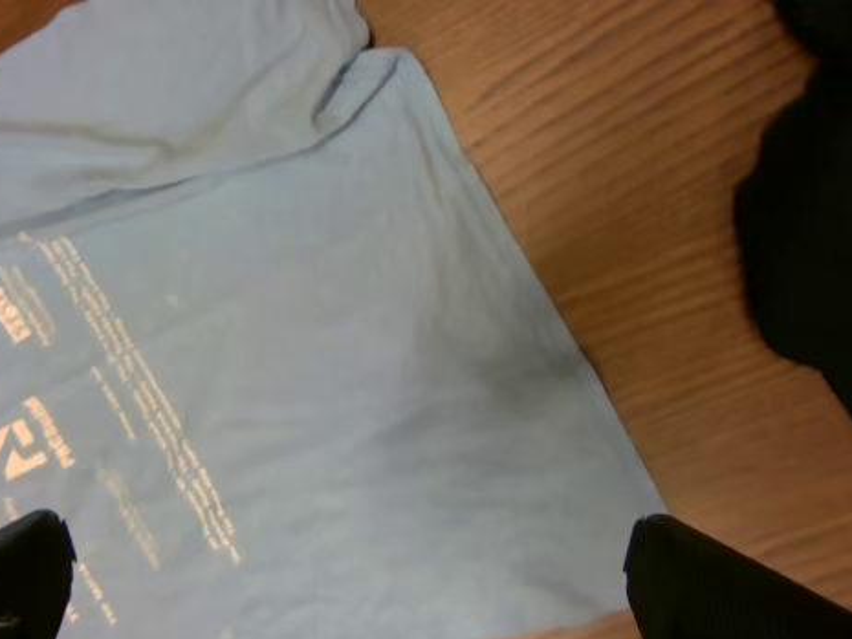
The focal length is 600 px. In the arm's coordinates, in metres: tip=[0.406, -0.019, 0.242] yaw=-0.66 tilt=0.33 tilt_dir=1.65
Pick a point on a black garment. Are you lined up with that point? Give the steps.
Black garment: at (840, 191)
Going straight down, the gripper lands at: (450, 307)
Error right in the picture: about 0.154 m
Error up in the picture: about 0.061 m
Picture right, in the arm's axes = (cos(yaw), sin(yaw)) = (cos(-0.66), sin(-0.66)) = (0.790, -0.613)
Picture up, in the arm's axes = (-sin(yaw), cos(yaw)) = (0.613, 0.790)
Move = error right * picture right + error up * picture up = 0.154 * (0.790, -0.613) + 0.061 * (0.613, 0.790) = (0.159, -0.046) m
Target = tip + move = (0.406, -0.019) + (0.159, -0.046) = (0.565, -0.065) m
Distance to move = sqrt(0.159^2 + (-0.046)^2) = 0.166 m
Lined up (within 0.02 m)? 0.166 >= 0.02, so no
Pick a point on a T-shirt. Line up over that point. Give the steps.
T-shirt: at (163, 314)
Going straight down, the gripper lands at: (450, 307)
Error right in the picture: about -0.182 m
Error up in the picture: about -0.012 m
Picture right, in the arm's axes = (cos(yaw), sin(yaw)) = (cos(-0.66), sin(-0.66)) = (0.790, -0.613)
Picture up, in the arm's axes = (-sin(yaw), cos(yaw)) = (0.613, 0.790)
Move = error right * picture right + error up * picture up = -0.182 * (0.790, -0.613) + (-0.012) * (0.613, 0.790) = (-0.151, 0.102) m
Target = tip + move = (0.406, -0.019) + (-0.151, 0.102) = (0.255, 0.083) m
Distance to move = sqrt((-0.151)^2 + 0.102^2) = 0.182 m
Lined up before the move (within 0.02 m)? 0.182 >= 0.02, so no
